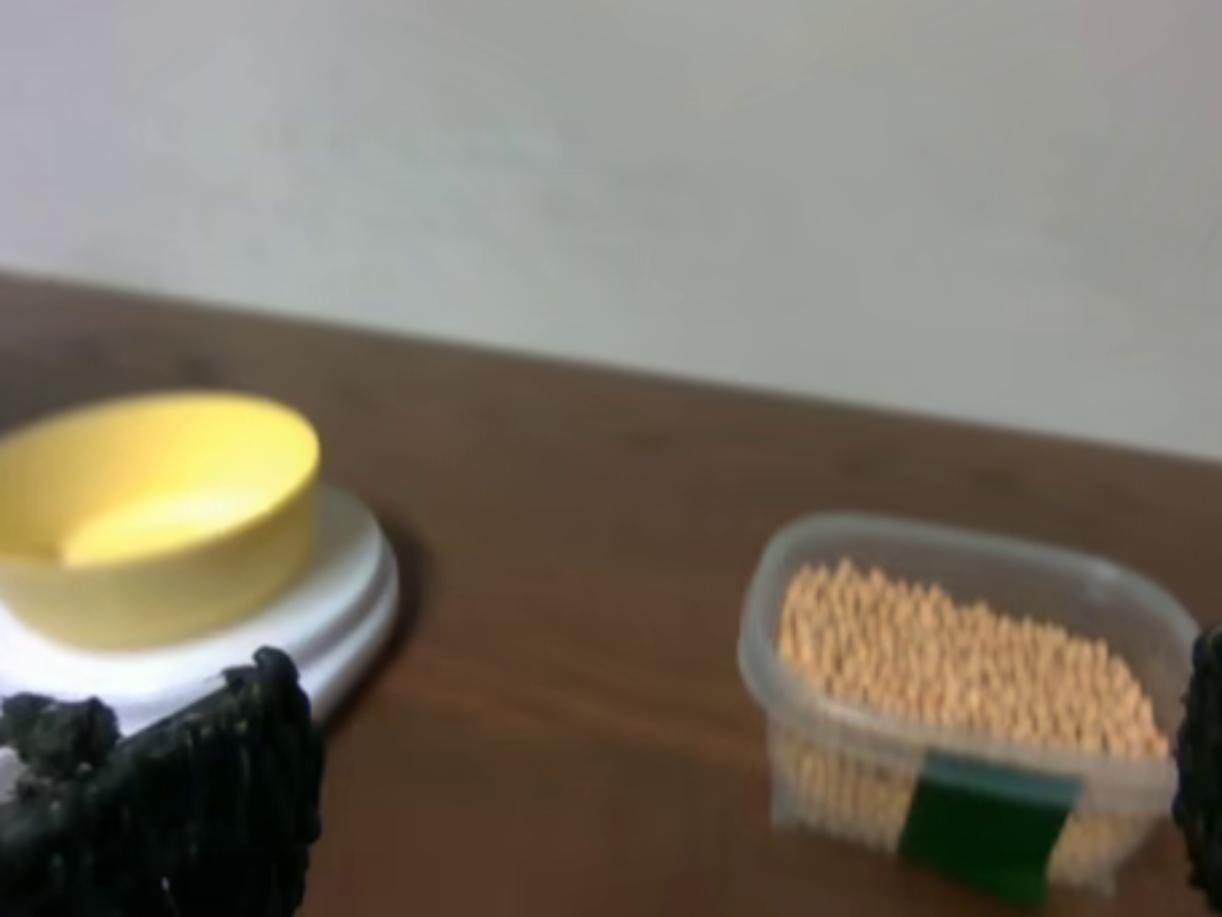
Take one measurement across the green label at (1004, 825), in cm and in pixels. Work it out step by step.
Actual size ≈ 4.4 cm
Opposite edges: (915, 796), (1055, 843)
Apparent size = sqrt((1055 - 915)^2 + (843 - 796)^2) = 148 px
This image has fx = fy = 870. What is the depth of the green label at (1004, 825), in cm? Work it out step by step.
Distance = focal length * actual size / apparent size = 870 * 4.4 / 148 = 25.9 cm
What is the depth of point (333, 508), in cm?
38.0
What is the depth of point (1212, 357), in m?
0.568
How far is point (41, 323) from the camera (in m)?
0.647
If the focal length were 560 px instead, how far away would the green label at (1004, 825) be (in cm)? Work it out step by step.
Distance = focal length * actual size / apparent size = 560 * 4.4 / 148 = 16.6 cm
